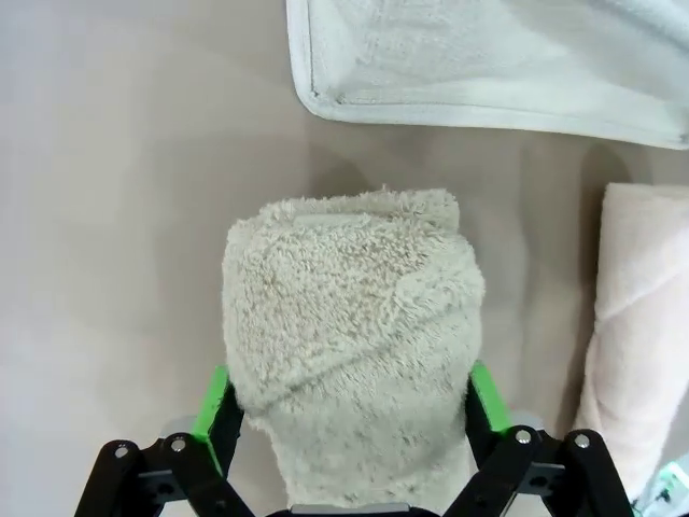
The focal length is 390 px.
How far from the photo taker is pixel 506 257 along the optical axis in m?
0.189

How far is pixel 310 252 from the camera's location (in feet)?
0.357

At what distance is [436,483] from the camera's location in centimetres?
11.7

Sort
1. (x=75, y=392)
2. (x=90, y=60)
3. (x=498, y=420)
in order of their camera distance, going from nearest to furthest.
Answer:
1. (x=498, y=420)
2. (x=90, y=60)
3. (x=75, y=392)

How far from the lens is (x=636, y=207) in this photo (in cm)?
15.4

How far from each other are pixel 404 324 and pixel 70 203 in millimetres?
163

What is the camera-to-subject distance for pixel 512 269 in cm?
19.1

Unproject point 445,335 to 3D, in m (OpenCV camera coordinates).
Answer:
(0.029, 0.020, 0.109)

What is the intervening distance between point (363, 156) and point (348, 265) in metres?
0.081

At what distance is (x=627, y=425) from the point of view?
0.166 meters

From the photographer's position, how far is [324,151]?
16.9cm

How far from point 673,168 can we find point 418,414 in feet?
0.815

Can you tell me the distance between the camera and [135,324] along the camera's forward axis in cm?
17.2

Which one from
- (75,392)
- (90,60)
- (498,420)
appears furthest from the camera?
(75,392)

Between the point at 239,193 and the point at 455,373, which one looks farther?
the point at 239,193

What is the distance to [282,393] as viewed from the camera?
0.350ft

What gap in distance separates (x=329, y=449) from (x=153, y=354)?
11.1 cm

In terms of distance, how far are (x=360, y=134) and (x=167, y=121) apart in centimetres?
8.8

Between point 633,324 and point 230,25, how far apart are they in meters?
0.243

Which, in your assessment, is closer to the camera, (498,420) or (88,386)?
(498,420)

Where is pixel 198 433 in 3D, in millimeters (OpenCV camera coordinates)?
(-40, 46, 96)

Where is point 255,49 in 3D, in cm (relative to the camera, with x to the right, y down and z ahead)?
(-3.9, -9.7, 15.5)
